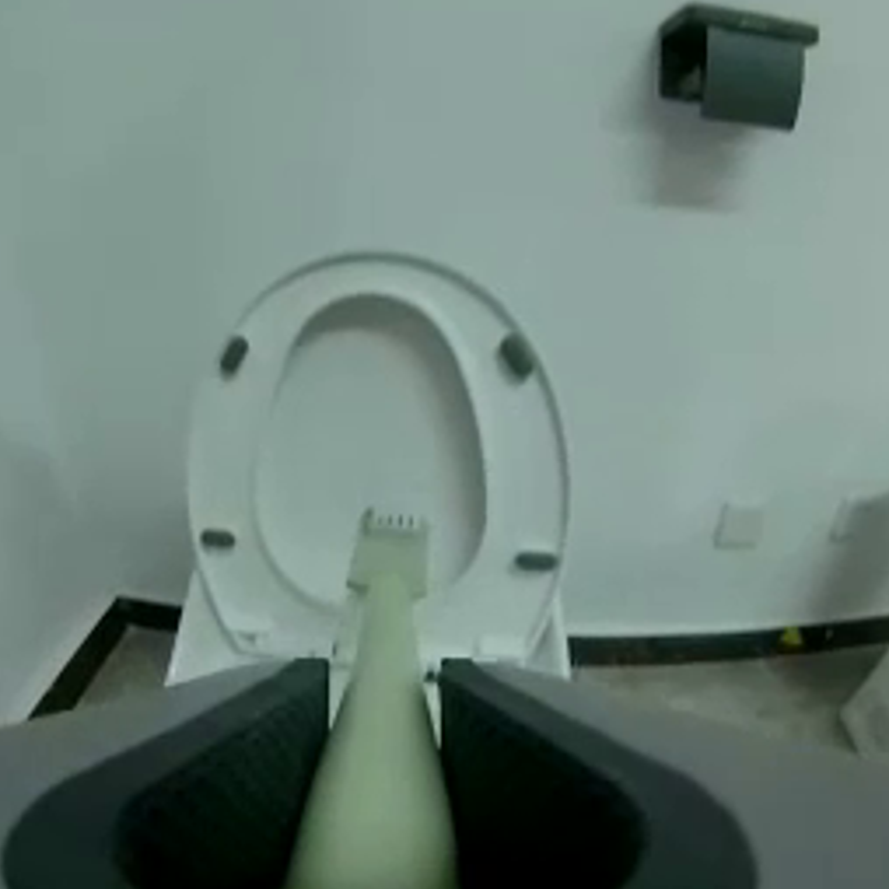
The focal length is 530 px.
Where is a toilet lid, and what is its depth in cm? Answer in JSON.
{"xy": [372, 379], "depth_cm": 49.8}
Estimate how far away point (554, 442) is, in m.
0.455
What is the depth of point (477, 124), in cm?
65.2
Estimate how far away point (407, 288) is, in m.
0.458
